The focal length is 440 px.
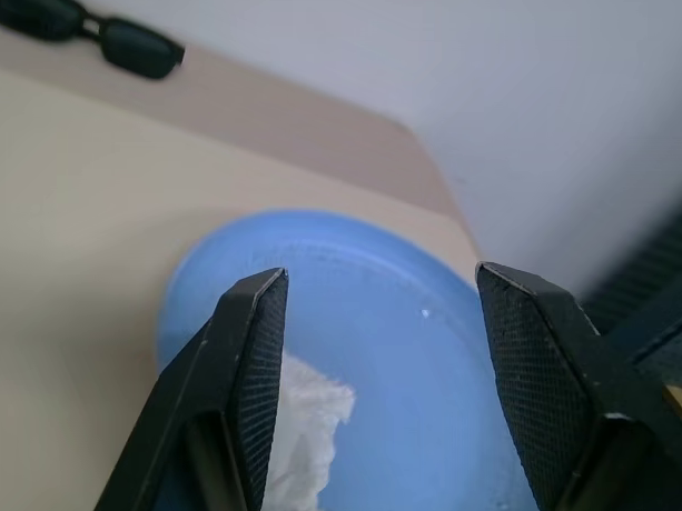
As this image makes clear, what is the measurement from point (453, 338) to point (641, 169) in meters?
0.769

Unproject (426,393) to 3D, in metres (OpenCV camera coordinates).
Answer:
(0.045, 0.072, 0.227)

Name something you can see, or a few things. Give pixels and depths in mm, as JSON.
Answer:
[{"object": "light blue plate", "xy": [430, 390], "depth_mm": 230}]

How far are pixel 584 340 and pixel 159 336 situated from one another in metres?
0.153

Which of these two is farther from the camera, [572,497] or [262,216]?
[262,216]

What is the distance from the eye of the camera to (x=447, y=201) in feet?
1.497

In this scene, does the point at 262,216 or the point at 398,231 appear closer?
the point at 262,216

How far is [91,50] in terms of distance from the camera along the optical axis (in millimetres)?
386

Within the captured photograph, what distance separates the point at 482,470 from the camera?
0.635 ft

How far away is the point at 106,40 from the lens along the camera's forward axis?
372mm

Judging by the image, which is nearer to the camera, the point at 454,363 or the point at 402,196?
the point at 454,363

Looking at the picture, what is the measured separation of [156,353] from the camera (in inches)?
7.11

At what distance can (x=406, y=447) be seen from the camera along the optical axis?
19.7 centimetres

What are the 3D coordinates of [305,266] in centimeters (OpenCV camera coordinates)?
(-2.0, 0.6, 25.6)

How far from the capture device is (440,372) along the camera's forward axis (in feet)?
0.785

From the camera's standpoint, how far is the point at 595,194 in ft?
2.668

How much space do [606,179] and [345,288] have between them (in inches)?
29.40

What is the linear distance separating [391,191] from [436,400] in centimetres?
23.4
